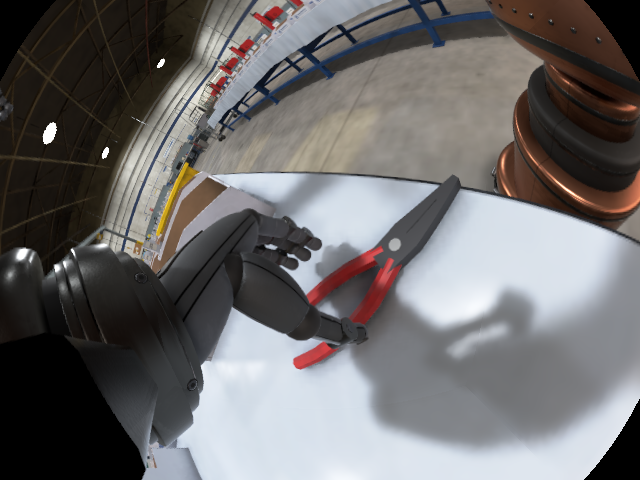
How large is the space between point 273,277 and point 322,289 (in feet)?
0.367

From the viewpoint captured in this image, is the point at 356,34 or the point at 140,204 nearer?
the point at 356,34

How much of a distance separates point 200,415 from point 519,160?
92.4cm

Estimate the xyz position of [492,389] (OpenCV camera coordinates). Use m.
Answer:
(0.106, 0.092, 0.078)

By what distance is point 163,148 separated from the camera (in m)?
11.746

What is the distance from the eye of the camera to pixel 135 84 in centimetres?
844.4

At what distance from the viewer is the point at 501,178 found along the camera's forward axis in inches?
18.87

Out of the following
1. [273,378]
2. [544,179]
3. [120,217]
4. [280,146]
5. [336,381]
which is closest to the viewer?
[336,381]

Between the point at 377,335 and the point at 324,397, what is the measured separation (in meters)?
0.079

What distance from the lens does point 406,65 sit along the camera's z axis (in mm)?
1307

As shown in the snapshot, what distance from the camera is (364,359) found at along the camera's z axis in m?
0.148

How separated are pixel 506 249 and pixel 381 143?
1.320m

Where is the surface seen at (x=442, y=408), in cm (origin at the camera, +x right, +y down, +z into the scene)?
(8.1, 11.1, 9.4)

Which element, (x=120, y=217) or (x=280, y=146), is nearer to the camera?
(x=280, y=146)

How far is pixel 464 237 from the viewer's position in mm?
127

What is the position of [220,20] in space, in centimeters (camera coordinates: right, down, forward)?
(-555.6, -1225.7, 650.9)

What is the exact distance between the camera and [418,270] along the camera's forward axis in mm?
145

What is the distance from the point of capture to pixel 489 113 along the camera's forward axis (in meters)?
0.750

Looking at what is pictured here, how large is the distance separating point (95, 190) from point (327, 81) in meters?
17.565

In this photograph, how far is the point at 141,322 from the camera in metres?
0.031

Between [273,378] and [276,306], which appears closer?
[276,306]

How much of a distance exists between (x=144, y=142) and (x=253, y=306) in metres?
17.836

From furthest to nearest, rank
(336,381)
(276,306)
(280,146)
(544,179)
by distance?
(280,146)
(544,179)
(336,381)
(276,306)
